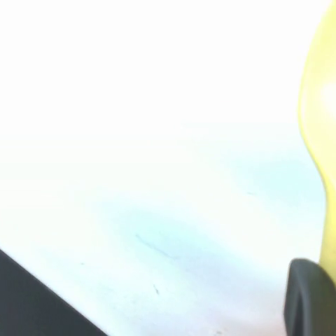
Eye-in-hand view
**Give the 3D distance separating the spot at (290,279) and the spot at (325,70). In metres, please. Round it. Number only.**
0.06

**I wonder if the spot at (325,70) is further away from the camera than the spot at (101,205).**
No

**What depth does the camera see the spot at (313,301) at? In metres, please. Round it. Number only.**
0.09

